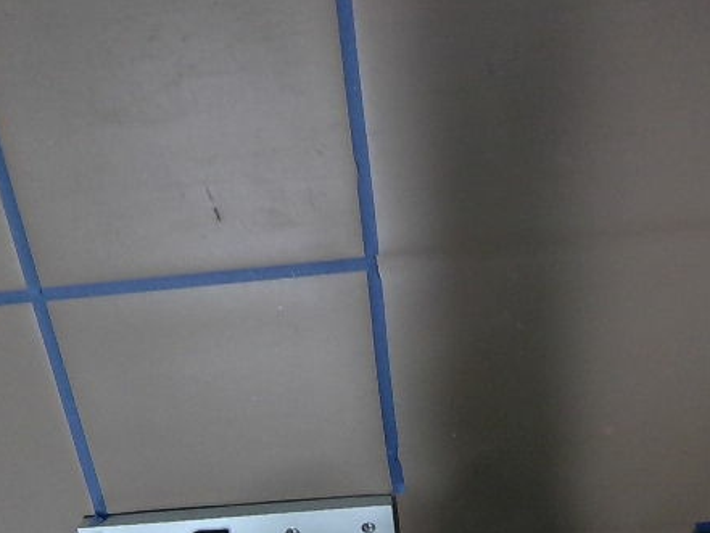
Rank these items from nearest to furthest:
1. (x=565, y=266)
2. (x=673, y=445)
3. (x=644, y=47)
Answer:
(x=644, y=47) < (x=565, y=266) < (x=673, y=445)

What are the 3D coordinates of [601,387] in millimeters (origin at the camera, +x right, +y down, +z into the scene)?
(163, 80, 483)

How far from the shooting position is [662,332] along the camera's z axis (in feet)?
1.538

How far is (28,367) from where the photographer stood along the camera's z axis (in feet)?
1.682

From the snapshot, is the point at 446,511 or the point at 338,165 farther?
the point at 446,511

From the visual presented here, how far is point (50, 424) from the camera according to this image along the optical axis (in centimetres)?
52.5

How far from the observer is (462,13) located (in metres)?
0.422

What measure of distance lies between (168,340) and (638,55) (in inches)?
13.36

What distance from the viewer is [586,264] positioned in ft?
1.505

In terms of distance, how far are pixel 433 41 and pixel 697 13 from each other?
147mm

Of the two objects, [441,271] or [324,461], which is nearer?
[441,271]

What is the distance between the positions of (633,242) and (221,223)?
0.838 ft

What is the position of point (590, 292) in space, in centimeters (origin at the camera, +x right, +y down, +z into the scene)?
(14.8, 1.6, 46.4)

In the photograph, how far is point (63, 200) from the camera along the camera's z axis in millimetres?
476

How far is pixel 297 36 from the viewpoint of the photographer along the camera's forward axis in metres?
0.434

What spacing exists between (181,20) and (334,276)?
0.174m

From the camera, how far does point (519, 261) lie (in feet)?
1.516

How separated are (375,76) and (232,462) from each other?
11.07 inches

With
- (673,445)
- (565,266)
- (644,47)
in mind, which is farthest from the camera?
(673,445)

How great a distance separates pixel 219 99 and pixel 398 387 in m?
0.215

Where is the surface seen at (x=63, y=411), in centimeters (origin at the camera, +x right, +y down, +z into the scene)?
(-20.2, 10.1, 52.1)

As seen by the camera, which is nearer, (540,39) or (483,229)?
(540,39)

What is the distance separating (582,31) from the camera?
420 mm
